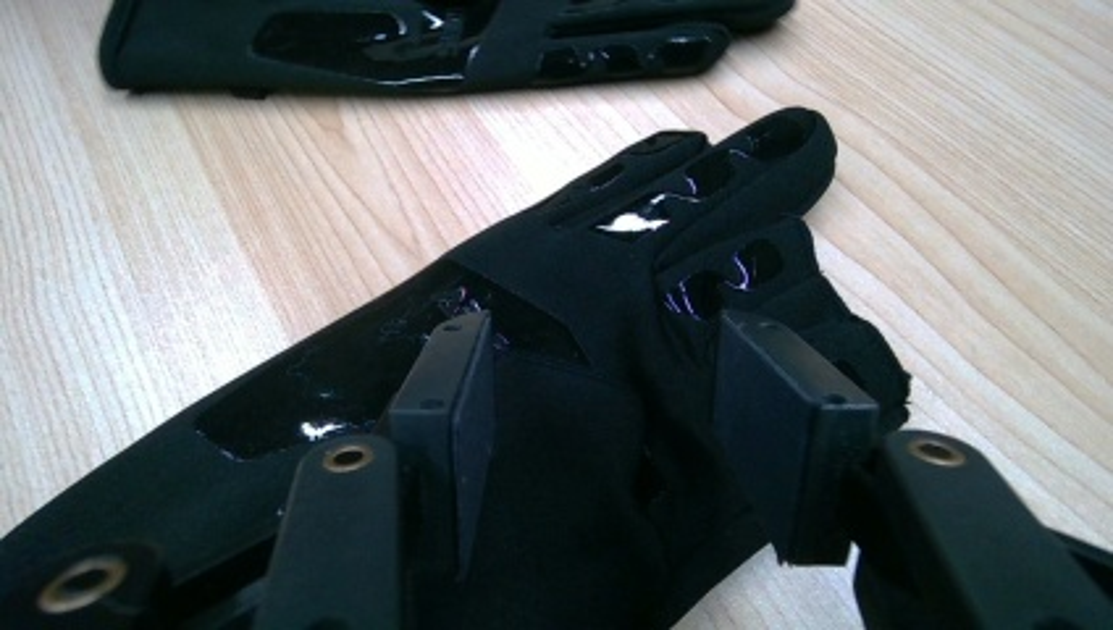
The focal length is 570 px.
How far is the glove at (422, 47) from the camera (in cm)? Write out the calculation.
Physical span ≈ 19.7 cm
Edge pixels: (101, 47), (723, 47)
Span in pixels = 723 - 101 = 622 px
Depth = focal length × physical span / span in pixels = 570 × 19.7 / 622 = 18.1 cm
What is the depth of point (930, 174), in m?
0.169
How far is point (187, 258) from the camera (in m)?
0.152
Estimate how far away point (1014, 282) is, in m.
0.152
